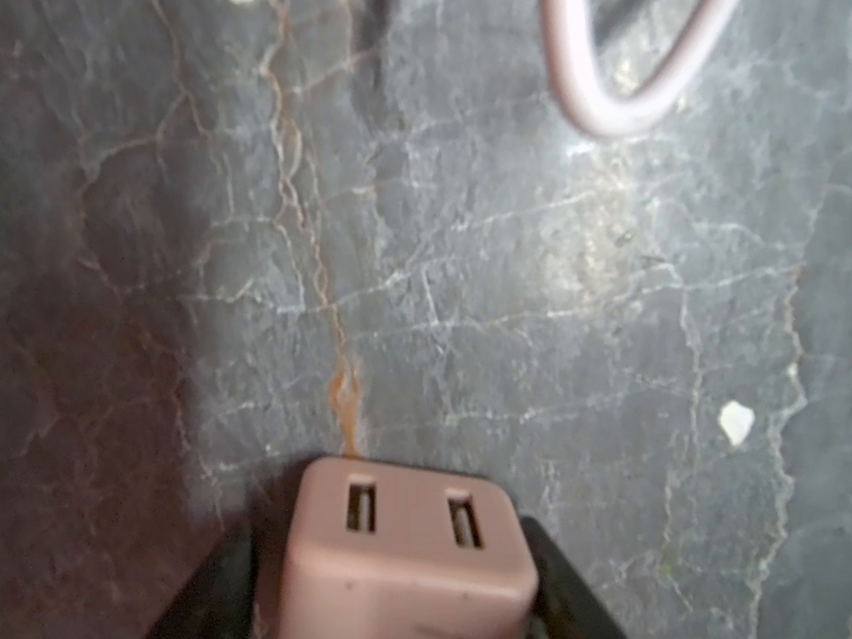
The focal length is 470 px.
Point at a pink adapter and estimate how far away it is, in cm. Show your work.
Position in the image: (409, 579)
Edges: (282, 576), (531, 606)
Span in the image = √((531 − 282)² + (606 − 576)²) = 251 px
Actual span ≈ 3.8 cm
Distance from the camera = focal length × actual span ÷ span in the image = 470 × 3.8 ÷ 251 = 7.1 cm
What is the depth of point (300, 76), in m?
0.075
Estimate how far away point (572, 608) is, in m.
0.071
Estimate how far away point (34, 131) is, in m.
0.077
